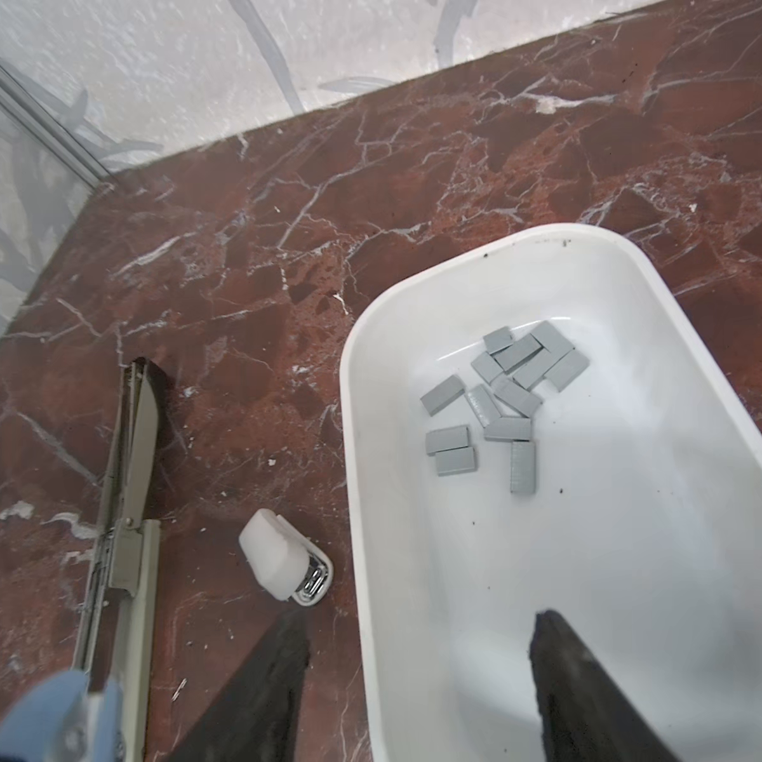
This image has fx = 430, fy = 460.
Prompt: How much farther forward along the tool axis is the white tray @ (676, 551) than the fingertips? No need to be exact.
Response: approx. 84 mm

Prompt: Do you need to move left to be aligned with the white tray?
Response: nope

